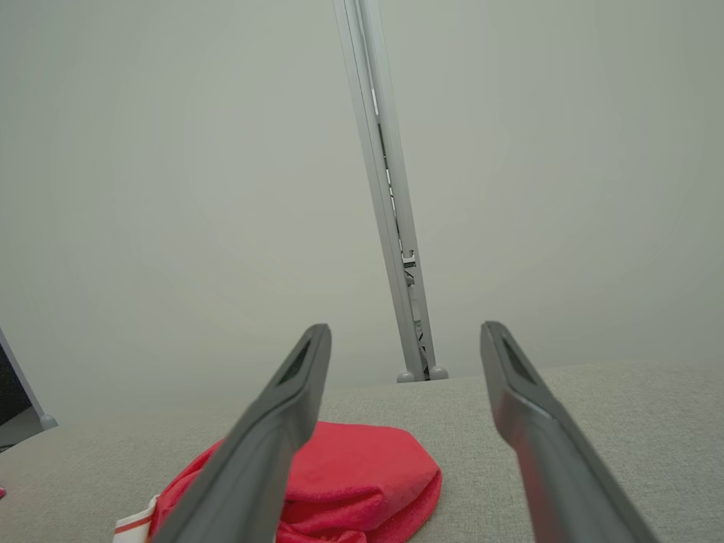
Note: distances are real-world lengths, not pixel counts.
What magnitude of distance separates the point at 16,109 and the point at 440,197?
87.4 centimetres

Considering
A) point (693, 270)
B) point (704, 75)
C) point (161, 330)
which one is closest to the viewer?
point (704, 75)

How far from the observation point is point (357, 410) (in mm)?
450

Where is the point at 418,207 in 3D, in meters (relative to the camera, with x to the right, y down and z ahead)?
(0.108, -0.124, 0.722)

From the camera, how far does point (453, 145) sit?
0.68 metres

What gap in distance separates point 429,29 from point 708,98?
0.48 meters

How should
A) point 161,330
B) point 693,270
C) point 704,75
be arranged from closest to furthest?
point 704,75 < point 693,270 < point 161,330

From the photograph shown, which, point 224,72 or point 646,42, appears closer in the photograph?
point 646,42

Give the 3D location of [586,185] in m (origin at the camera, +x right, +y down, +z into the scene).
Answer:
(0.403, -0.156, 0.642)

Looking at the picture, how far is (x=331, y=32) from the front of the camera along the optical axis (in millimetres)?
678

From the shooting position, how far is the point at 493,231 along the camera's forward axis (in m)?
0.70

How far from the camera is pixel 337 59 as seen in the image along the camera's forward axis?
0.69 metres

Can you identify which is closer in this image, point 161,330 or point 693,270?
point 693,270

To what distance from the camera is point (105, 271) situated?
86.9cm

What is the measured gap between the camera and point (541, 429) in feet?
0.22

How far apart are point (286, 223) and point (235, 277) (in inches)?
6.48

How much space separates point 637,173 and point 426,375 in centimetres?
56.7

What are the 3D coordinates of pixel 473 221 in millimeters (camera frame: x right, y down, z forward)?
(214, -96, 704)

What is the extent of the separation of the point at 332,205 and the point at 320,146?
0.11 meters

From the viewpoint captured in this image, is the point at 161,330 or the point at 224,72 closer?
the point at 224,72

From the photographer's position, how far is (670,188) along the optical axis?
608 millimetres

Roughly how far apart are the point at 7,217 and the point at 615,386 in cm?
120.4

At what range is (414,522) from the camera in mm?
256
